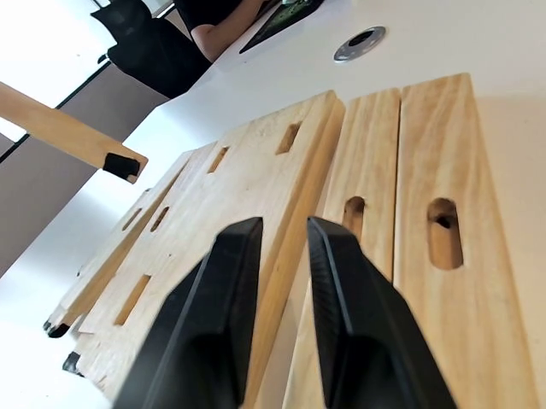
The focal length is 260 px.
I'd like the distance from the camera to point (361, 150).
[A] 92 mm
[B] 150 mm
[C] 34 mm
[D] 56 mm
B
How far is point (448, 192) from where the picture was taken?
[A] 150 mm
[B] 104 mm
B
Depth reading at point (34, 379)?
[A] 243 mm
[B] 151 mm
A
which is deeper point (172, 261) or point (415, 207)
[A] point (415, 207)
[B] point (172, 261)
B
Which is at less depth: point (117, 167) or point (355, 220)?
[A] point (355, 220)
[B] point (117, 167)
A
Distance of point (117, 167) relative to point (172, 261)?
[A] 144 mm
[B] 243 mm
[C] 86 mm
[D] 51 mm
C
